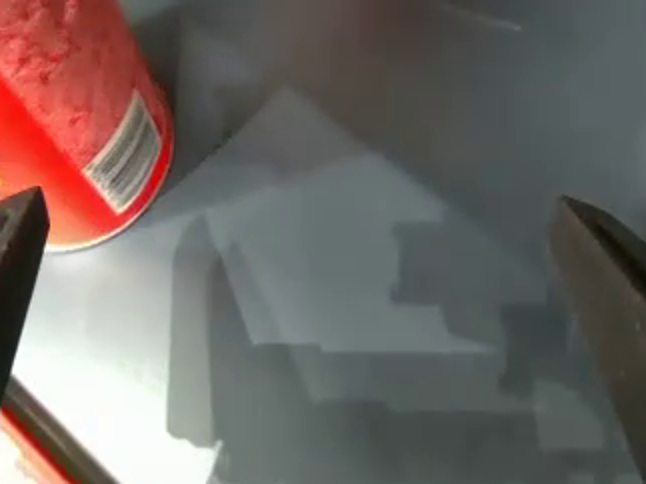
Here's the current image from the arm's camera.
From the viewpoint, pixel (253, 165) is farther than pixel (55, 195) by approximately 0.057 meters.
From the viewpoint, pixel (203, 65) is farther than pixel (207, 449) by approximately 0.039 meters.
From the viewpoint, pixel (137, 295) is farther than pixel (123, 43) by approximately 0.049 meters.
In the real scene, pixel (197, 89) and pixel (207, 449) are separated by 0.121 meters, point to point.
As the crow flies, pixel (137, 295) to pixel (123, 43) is 0.082 meters.
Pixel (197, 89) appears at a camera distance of 0.225 meters.
